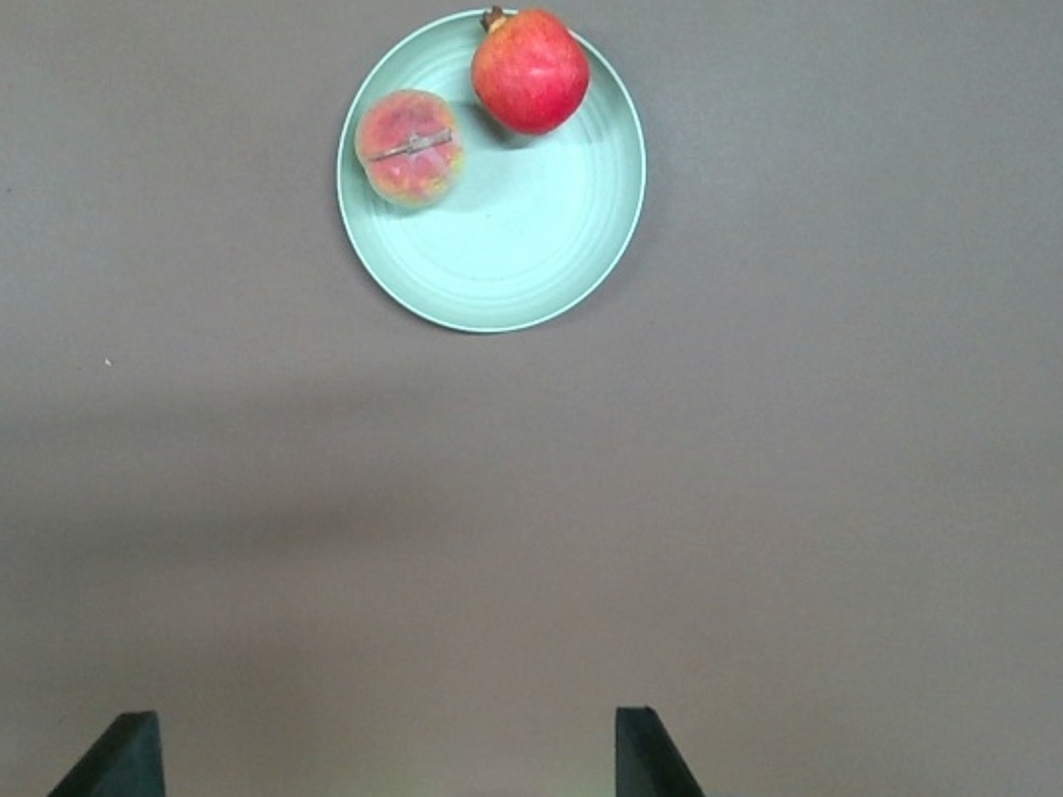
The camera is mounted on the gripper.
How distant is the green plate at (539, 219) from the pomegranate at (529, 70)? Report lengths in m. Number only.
0.11
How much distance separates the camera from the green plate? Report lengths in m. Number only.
0.58
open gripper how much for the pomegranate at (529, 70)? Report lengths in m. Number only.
0.08
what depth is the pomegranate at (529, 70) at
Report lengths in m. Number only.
0.50
